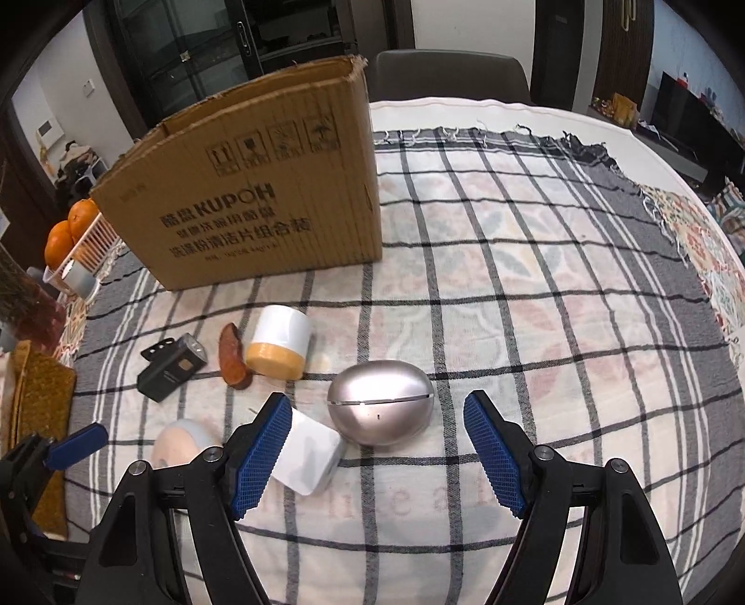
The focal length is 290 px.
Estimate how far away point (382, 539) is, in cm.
13.6
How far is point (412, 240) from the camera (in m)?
0.245
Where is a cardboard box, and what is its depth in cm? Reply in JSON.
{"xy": [260, 179], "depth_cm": 15.1}
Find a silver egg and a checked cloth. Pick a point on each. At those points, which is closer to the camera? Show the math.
Silver egg: at (381, 402), depth ≈ 15.4 cm
Checked cloth: at (529, 280), depth ≈ 21.2 cm
Compare the depths: 15.4 < 21.2
Closer: silver egg
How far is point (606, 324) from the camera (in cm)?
18.3
